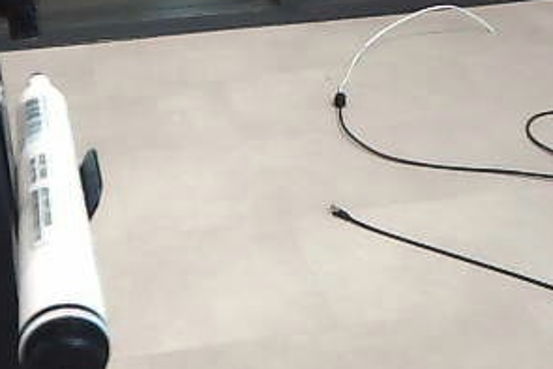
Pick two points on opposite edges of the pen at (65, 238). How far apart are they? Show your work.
Actual size ≈ 1.5 cm
Opposite edges: (20, 239), (93, 238)
Size in the image = √((93 − 20)² + (239 − 238)²) = 73 px
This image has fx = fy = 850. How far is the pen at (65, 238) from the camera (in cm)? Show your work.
Distance = focal length × actual size ÷ size in the image = 850 × 1.5 ÷ 73 = 17.5 cm
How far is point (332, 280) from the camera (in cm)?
145.2
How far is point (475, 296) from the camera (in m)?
1.406
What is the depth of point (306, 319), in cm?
137.0
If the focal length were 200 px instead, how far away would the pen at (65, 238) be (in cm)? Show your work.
Distance = focal length × actual size ÷ size in the image = 200 × 1.5 ÷ 73 = 4.1 cm
